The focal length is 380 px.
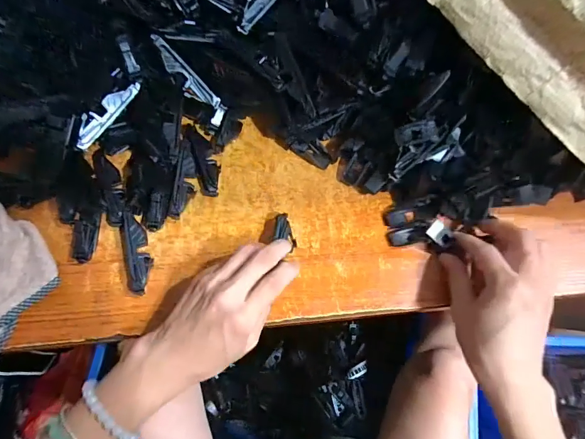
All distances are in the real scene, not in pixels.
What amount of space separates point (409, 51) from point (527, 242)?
189 mm

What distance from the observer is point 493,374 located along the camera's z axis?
28.3cm

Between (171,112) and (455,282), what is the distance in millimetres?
298

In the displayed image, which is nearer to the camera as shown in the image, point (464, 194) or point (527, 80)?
point (527, 80)

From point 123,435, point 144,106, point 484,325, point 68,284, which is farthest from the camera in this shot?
point 144,106

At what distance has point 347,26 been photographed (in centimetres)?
33.9

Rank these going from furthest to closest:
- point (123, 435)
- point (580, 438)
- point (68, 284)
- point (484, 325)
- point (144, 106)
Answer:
1. point (580, 438)
2. point (144, 106)
3. point (68, 284)
4. point (484, 325)
5. point (123, 435)

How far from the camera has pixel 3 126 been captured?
1.116 ft

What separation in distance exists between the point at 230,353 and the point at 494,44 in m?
0.305

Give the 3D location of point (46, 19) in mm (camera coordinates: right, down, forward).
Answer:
(-234, -188, 346)

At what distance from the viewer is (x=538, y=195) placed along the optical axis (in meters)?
0.359

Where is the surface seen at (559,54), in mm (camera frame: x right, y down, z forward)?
(192, -119, 291)

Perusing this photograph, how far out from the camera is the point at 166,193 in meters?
0.345

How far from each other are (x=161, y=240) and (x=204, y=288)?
0.091 metres

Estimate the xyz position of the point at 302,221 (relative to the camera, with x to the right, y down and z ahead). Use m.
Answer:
(0.008, 0.003, 0.358)

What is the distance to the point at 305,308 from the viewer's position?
0.330 m

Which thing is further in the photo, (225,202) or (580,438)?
(580,438)

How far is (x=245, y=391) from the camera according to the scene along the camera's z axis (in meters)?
0.769

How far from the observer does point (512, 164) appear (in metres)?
0.355

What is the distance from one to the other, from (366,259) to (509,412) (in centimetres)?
15.4

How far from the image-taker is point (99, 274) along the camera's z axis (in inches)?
12.86

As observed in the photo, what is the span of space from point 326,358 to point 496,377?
543 mm

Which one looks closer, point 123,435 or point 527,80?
point 123,435
